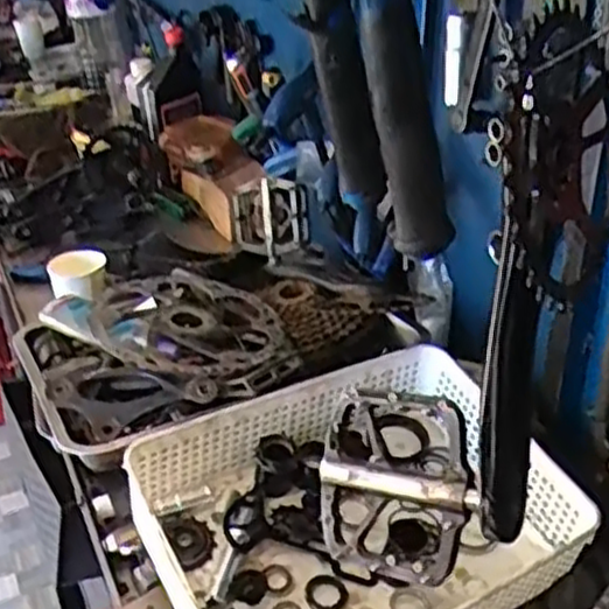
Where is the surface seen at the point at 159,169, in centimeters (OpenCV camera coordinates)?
(-22.2, -20.6, 131.5)

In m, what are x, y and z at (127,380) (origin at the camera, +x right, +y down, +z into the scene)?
(-0.168, 0.073, 0.816)

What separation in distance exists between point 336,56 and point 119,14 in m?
1.17

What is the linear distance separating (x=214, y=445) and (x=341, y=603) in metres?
0.17

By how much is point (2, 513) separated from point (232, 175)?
44.60 inches

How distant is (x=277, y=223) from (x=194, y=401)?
30.2cm

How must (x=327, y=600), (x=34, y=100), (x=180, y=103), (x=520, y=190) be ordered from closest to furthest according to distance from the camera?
(x=520, y=190), (x=327, y=600), (x=180, y=103), (x=34, y=100)

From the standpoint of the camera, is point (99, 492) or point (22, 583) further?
point (22, 583)

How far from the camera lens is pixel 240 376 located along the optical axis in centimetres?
81.3

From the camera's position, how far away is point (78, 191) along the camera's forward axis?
50.08 inches

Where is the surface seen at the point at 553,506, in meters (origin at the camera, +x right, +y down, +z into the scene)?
(0.213, 0.173, 0.734)

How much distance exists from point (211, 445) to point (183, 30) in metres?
0.85

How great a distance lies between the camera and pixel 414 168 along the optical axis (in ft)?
1.83

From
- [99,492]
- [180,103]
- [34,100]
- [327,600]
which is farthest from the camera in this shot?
[34,100]

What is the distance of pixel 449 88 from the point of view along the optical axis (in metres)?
0.79

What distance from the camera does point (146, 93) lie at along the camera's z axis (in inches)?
52.60

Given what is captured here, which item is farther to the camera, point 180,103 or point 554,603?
point 180,103

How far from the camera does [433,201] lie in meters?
0.57

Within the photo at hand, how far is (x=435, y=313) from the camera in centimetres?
91.0

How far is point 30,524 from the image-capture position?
76.33 inches

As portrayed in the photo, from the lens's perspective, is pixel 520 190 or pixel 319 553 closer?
pixel 520 190

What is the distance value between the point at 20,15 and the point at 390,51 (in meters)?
1.72

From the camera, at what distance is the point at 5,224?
123.8 centimetres
